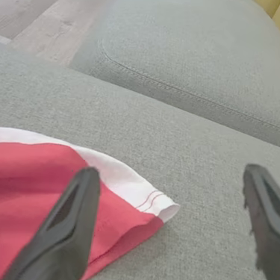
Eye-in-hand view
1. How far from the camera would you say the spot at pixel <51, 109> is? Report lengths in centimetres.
about 31.4 cm
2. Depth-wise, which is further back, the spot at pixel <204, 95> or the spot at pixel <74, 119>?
the spot at pixel <204, 95>
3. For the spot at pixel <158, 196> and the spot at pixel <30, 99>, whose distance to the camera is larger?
the spot at pixel <30, 99>
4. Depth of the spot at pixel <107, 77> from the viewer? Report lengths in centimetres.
about 55.3 cm
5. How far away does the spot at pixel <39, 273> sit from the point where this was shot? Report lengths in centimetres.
about 7.2 cm
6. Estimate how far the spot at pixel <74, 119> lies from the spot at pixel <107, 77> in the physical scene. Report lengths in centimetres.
about 25.2 cm
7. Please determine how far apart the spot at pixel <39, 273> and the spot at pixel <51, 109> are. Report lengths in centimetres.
about 25.4 cm
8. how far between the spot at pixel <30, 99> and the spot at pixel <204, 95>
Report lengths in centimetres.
about 31.4 cm
